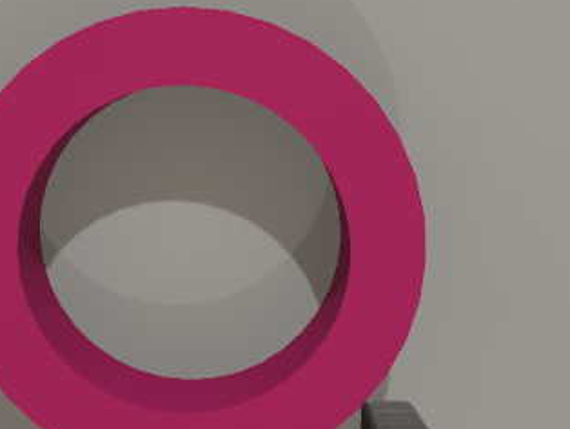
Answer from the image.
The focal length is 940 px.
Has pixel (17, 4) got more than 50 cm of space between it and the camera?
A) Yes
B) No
B
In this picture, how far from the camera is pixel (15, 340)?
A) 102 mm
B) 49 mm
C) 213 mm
C
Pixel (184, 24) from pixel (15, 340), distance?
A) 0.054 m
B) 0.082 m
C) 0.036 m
B
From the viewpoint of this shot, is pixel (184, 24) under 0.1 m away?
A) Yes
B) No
B
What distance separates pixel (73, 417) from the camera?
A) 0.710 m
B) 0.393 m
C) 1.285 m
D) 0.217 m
D
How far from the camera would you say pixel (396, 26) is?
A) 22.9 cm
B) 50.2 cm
A
